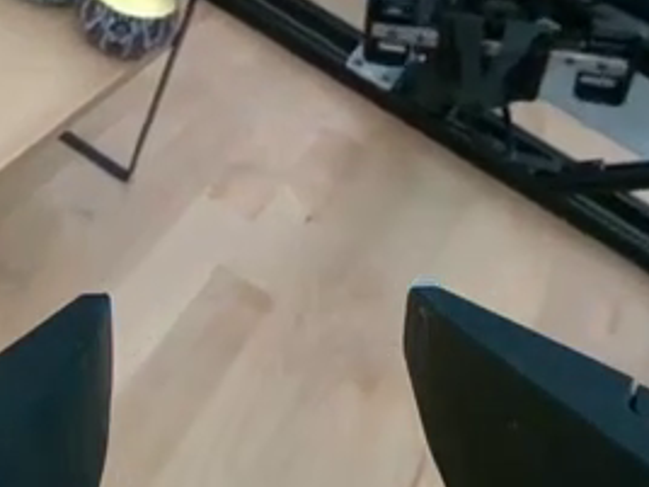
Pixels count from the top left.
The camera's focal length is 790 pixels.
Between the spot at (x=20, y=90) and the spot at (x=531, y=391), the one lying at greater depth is the spot at (x=20, y=90).
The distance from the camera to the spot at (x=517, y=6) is 0.56 m.
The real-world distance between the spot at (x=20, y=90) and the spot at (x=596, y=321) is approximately 0.54 m.
